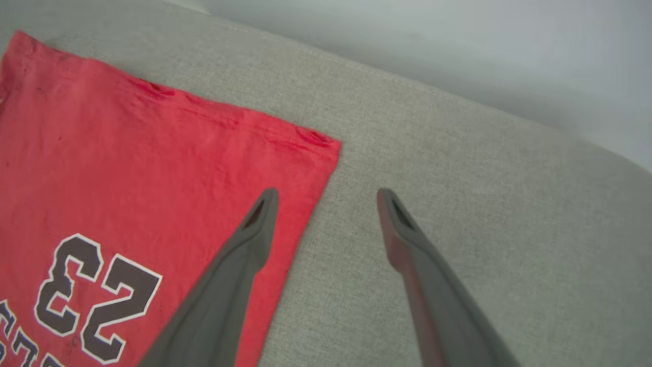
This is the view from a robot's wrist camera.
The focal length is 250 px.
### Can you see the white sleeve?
No

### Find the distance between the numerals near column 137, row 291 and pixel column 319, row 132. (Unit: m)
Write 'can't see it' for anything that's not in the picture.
I get 0.191 metres.

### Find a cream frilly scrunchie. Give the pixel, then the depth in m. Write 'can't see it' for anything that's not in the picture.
can't see it

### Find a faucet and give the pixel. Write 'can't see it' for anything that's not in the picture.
can't see it

